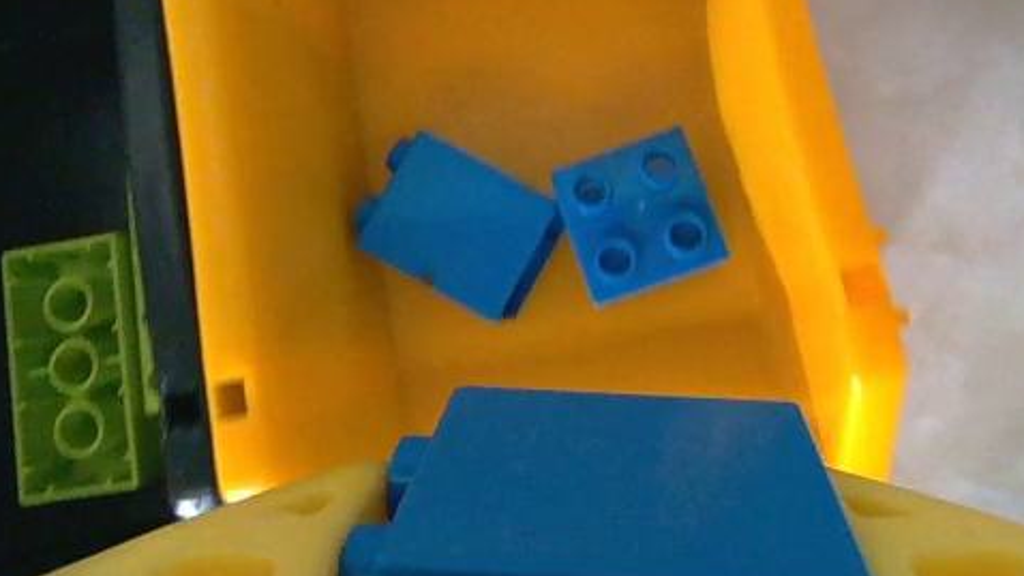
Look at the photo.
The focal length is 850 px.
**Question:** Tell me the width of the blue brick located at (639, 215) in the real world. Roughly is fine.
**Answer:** ~31 mm

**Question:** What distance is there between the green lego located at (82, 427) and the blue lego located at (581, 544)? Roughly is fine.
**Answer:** ~196 mm

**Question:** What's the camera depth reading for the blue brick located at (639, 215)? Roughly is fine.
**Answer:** ~186 mm

